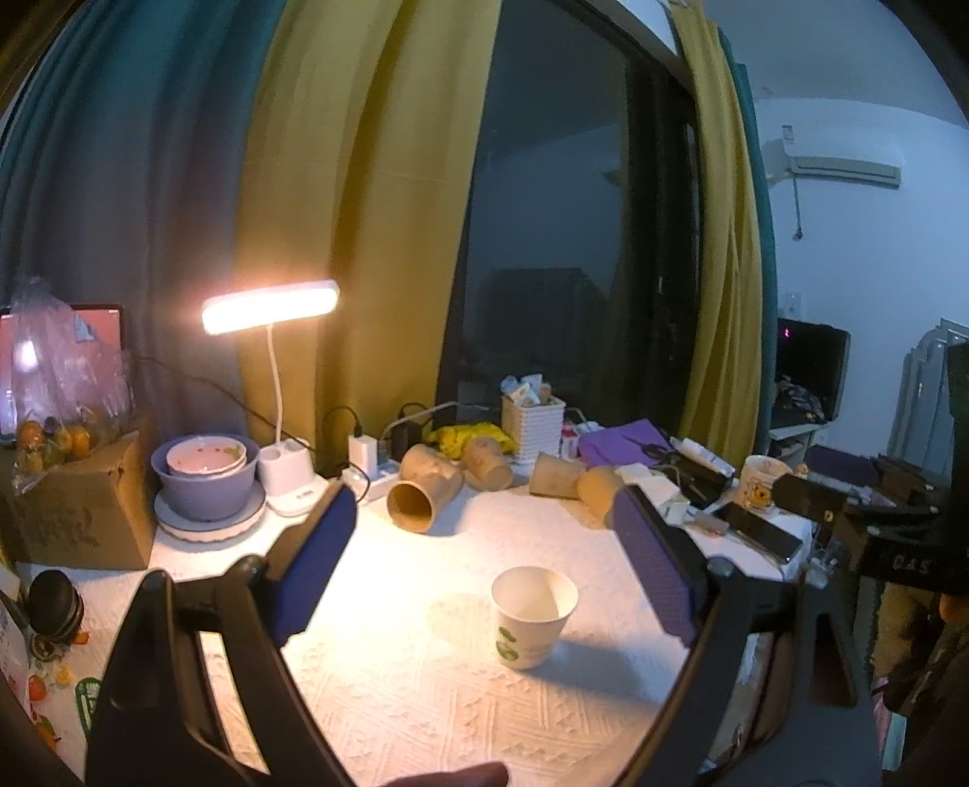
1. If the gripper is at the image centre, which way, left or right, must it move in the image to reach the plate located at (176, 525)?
Left
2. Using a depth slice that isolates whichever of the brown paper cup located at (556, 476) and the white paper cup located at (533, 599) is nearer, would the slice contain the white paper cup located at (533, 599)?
Yes
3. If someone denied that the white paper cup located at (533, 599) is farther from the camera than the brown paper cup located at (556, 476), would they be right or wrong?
Right
